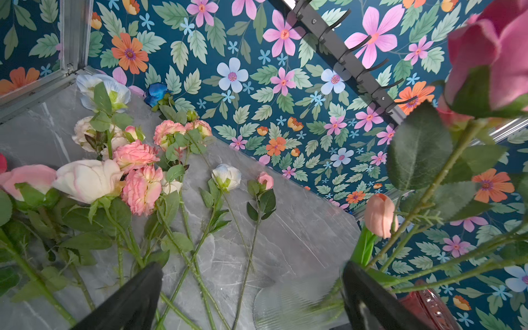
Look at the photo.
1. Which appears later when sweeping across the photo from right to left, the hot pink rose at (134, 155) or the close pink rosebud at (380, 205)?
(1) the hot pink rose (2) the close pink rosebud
1
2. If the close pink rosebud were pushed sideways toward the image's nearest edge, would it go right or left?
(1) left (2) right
2
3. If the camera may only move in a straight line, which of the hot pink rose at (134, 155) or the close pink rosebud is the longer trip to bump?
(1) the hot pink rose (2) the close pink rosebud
1
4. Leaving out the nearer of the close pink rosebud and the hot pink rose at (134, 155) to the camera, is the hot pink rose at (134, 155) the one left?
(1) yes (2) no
1
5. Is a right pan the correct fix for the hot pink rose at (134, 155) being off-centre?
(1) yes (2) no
2
